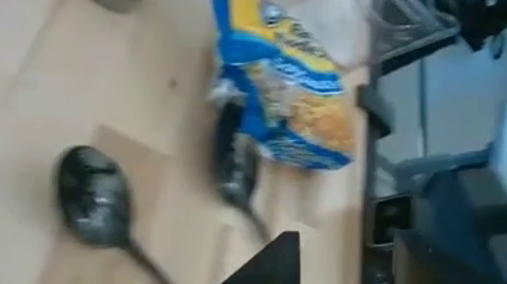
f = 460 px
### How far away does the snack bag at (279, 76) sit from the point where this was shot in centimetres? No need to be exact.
30 cm

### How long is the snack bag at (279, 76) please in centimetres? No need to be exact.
14 cm

